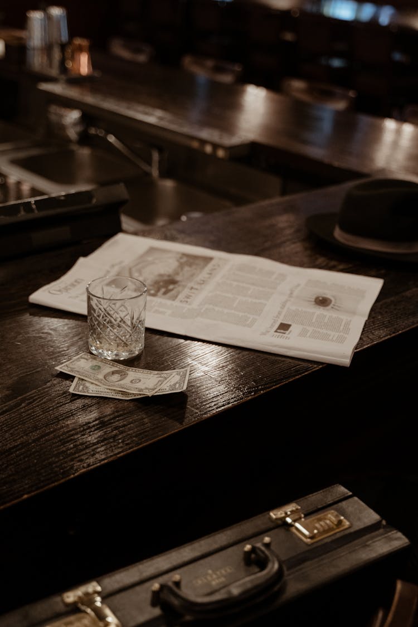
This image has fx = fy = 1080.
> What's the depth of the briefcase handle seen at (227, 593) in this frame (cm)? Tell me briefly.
The briefcase handle seen at (227, 593) sits about 93 centimeters away.
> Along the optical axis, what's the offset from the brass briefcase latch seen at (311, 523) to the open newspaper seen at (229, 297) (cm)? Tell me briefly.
By about 32 centimeters.
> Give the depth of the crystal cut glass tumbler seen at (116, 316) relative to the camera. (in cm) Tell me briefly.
Approximately 120 centimeters.
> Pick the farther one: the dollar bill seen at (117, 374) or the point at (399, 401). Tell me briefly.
The point at (399, 401), I'd say.
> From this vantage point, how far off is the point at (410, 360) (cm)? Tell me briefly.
Maybe 149 centimeters.
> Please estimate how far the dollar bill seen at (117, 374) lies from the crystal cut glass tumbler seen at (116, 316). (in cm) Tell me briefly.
Roughly 7 centimeters.
